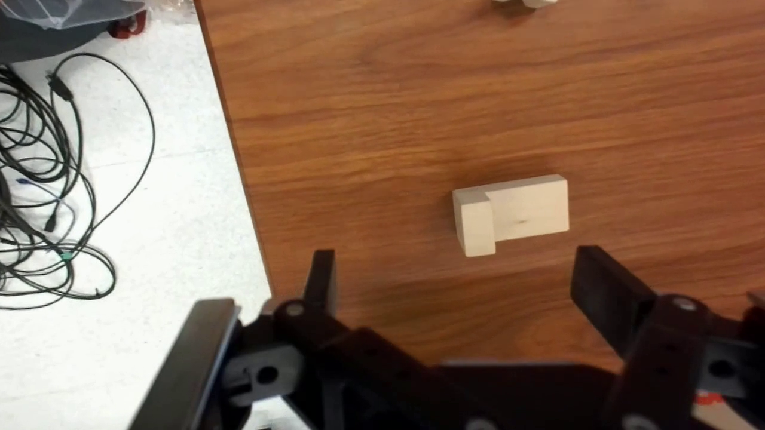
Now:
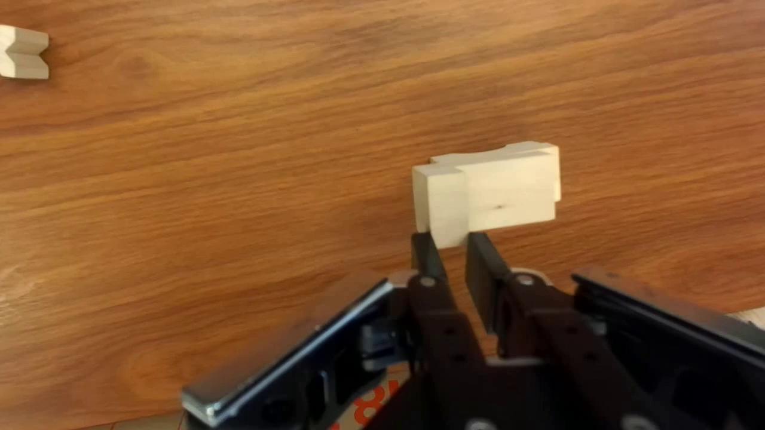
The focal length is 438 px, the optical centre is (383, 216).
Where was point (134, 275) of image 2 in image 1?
[545, 243]
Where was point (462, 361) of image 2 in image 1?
on the gripper
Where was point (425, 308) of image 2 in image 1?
on the gripper
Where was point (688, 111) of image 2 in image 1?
out of view
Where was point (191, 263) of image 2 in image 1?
[610, 232]
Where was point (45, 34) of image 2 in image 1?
out of view
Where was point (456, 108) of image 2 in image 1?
out of view
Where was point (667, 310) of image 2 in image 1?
on the gripper
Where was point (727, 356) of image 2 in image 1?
on the gripper
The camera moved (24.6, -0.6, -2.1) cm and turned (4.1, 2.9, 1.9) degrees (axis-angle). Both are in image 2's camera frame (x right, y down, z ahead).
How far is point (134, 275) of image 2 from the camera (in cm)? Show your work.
In image 1: (545, 243)
Lens distortion: small
With the camera's turn undone = (545, 243) rotated by (-4.1, -2.9, -1.9) degrees = (523, 269)
Parallax in x = 523 - 134 = 389 px
Pixels from centre = 523 - 383 = 140 px
Depth = (focal length * move right - pixels from centre * move ahead) / parallax = (438 * 24.6 - 140 * (-2.1)) / 389 = (10774.8 - (-294)) / 389 = 11068.8 / 389 = 28.5 cm
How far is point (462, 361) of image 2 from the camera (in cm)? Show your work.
In image 1: it moves with the camera, so can't triangulate
Depth by eye: about 9.0 cm
